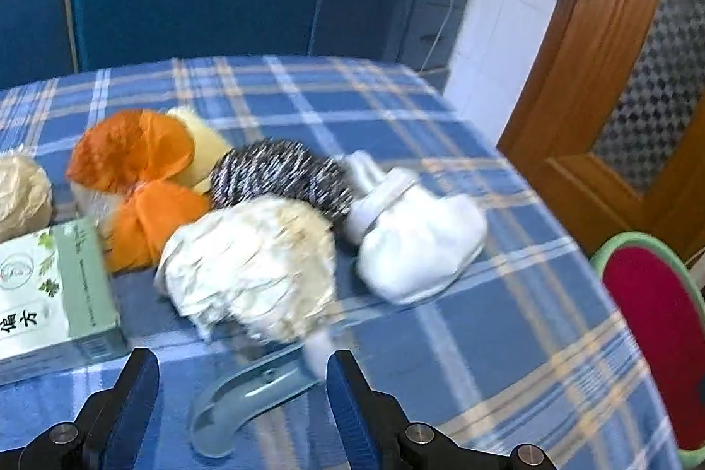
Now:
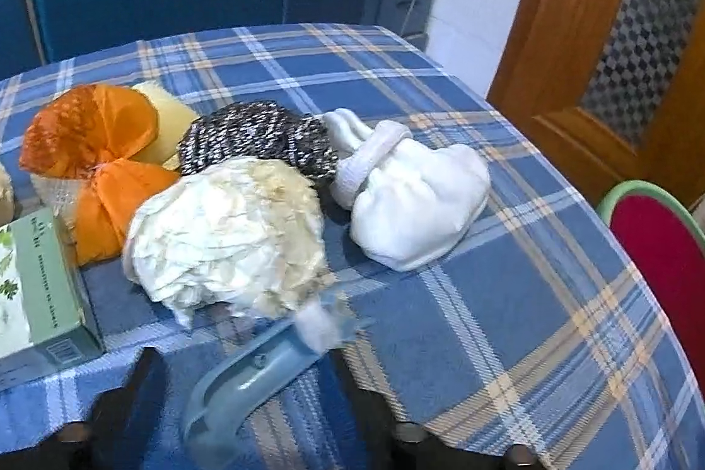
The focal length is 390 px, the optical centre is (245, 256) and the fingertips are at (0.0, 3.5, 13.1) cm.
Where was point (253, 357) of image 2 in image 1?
[262, 371]
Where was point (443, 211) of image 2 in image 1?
[441, 254]
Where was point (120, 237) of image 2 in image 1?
[153, 252]
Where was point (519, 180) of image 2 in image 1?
[517, 228]
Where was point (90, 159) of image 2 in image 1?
[131, 178]
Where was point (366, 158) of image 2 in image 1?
[377, 202]
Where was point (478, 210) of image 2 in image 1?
[474, 255]
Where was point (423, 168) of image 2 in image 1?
[427, 215]
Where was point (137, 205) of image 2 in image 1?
[172, 226]
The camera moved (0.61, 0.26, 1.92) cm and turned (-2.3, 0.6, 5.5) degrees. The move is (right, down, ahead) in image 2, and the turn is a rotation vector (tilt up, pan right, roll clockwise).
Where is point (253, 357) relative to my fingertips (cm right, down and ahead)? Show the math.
Match in image 1: (262, 371)
Lens distortion: small
Without the rotation = (262, 371) rotated by (2.3, -0.6, -5.5) degrees = (268, 352)
Disparity in x = 268 - 253 = 15 px
Pixels from centre = 268 - 245 = 23 px
Depth = (focal length × move right - pixels from centre × move ahead) / disparity = (390 × 0.61 - 23 × 1.92) / 15 = (237.9 - 44.16) / 15 = 193.74 / 15 = 12.9 cm
Right of the camera = (x - centre x) × depth / focal length = (253 - 245) × 12.9 / 390 = 0.3 cm
Down from the camera = (y - centre y) × depth / focal length = (357 - 256) × 12.9 / 390 = 3.3 cm
From the fingertips = (right, down, depth) - fingertips = (0.3, 3.3, 12.9) - (0.0, 3.5, 13.1) = (0.3, -0.2, -0.2) cm
Would closing now pinch that exact spot? yes
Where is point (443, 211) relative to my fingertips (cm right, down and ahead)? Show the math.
Match in image 1: (441, 254)
Lens distortion: too large to triangulate
Estimated depth ≈ 13.9 cm
Right of the camera ≈ 7.8 cm
Down from the camera ≈ -1.8 cm
From the fingertips = (right, down, depth) - fingertips = (7.8, -1.8, 13.9) - (0.0, 3.5, 13.1) = (7.8, -5.3, 0.8) cm
Would closing now pinch that exact spot? no
